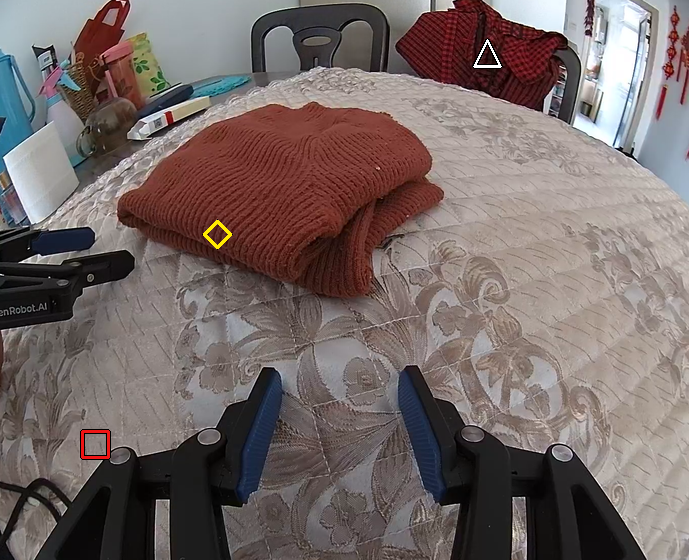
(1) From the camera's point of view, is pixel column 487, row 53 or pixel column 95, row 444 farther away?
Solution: pixel column 487, row 53
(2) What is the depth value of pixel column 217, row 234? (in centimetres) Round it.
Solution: 15
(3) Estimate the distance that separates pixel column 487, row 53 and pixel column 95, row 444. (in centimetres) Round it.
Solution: 89
